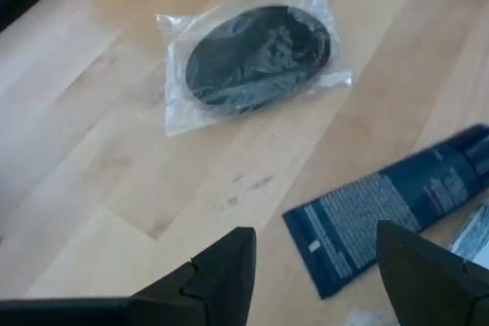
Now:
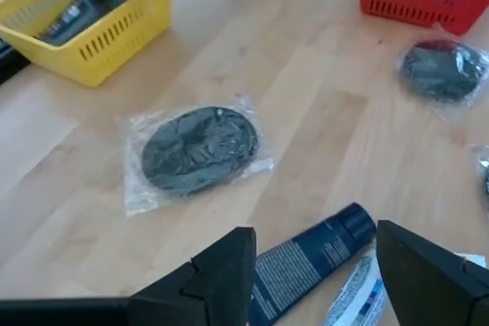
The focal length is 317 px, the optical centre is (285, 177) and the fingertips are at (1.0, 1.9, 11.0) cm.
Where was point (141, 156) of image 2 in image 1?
[184, 66]
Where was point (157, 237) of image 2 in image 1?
[201, 162]
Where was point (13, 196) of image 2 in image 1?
[49, 112]
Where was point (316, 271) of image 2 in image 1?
[414, 216]
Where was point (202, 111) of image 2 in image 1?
[262, 11]
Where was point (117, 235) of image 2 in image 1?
[156, 157]
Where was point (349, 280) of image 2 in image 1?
[462, 236]
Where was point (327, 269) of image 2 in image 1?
[432, 215]
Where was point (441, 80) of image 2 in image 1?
out of view
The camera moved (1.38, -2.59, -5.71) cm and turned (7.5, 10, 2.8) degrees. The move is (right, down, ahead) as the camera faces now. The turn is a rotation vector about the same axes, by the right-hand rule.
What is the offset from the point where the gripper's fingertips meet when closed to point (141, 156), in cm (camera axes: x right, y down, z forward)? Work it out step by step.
In image 1: (184, 66)
Lens distortion: small
With the camera's turn undone = (184, 66) rotated by (-7.5, -10, -2.8) degrees = (119, 111)
Disparity in y = 111 - 156 = -45 px
Pixels from centre = 111 - 177 = -66 px
Depth = (focal length * move down - pixels from centre * move ahead) / disparity = (317 * (-2.59) - (-66) * (-5.71)) / (-45) = (-821.03 - 376.86) / (-45) = -1197.89 / (-45) = 26.6 cm
Right of the camera = (x - centre x) * depth / focal length = (141 - 285) * 26.6 / 317 = -12.1 cm
Down from the camera = (y - centre y) * depth / focal length = (156 - 177) * 26.6 / 317 = -1.8 cm
Offset = (right, down, depth) - fingertips = (-12.1, -1.8, 26.6) - (1.0, 1.9, 11.0) = (-13.1, -3.7, 15.6) cm
Would the fingertips close on that exact spot? no
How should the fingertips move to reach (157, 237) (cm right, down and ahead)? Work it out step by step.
In image 1: (201, 162)
Lens distortion: small
With the camera's turn undone = (201, 162) rotated by (-7.5, -10, -2.8) degrees = (138, 210)
Disparity in y = 210 - 237 = -27 px
Pixels from centre = 210 - 177 = 33 px
Depth = (focal length * move down - pixels from centre * move ahead) / disparity = (317 * (-2.59) - 33 * (-5.71)) / (-27) = (-821.03 - (-188.43)) / (-27) = -632.6 / (-27) = 23.4 cm
Right of the camera = (x - centre x) * depth / focal length = (157 - 285) * 23.4 / 317 = -9.4 cm
Down from the camera = (y - centre y) * depth / focal length = (237 - 177) * 23.4 / 317 = 4.4 cm
Offset = (right, down, depth) - fingertips = (-9.4, 4.4, 23.4) - (1.0, 1.9, 11.0) = (-10.4, 2.5, 12.4) cm
Would the fingertips close on that exact spot? no
